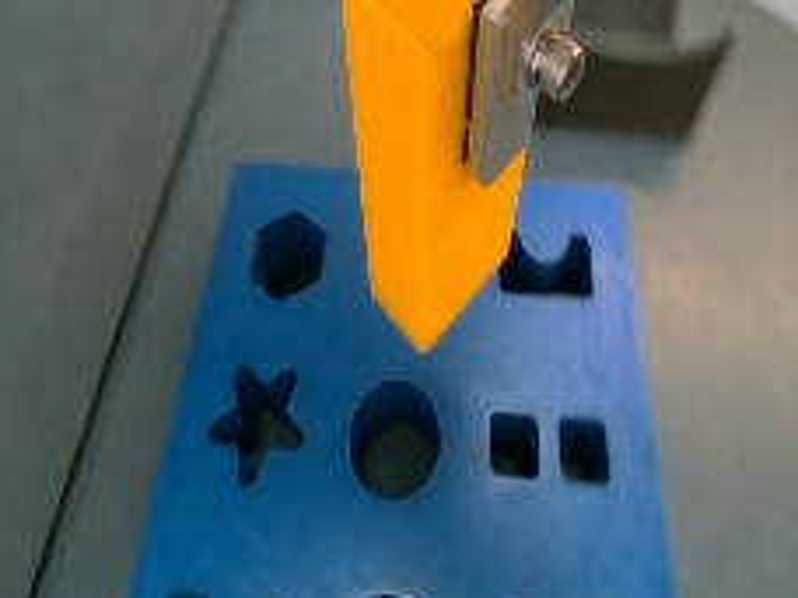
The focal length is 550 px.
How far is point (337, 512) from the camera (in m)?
0.24
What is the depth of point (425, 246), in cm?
15.6
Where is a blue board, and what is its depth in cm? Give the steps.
Pixel: (537, 508)
Opposite edges: (176, 417), (649, 417)
Span in the image = 649 - 176 = 473 px
True span: about 22.7 cm
Distance = focal length * true span / span in the image = 550 * 22.7 / 473 = 26.4 cm
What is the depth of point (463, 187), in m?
0.15
